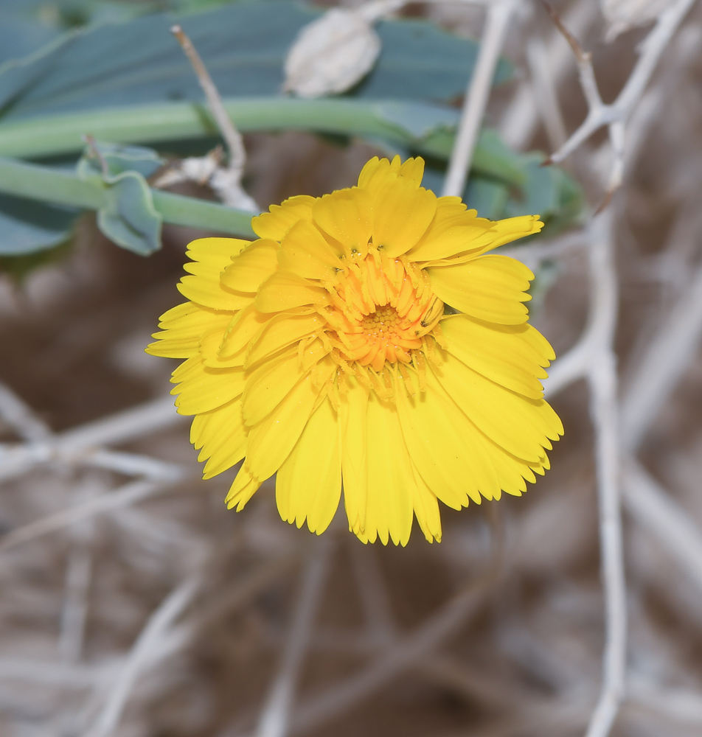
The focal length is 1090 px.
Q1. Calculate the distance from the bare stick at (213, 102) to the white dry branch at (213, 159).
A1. 0.6 centimeters

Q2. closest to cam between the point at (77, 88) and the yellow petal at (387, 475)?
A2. The yellow petal at (387, 475)

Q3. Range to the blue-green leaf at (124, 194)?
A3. 11.4 centimeters

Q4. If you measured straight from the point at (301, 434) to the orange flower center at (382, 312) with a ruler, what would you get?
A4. 1.5 centimeters

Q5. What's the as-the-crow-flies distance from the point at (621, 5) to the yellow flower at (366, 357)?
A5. 5.2 centimeters

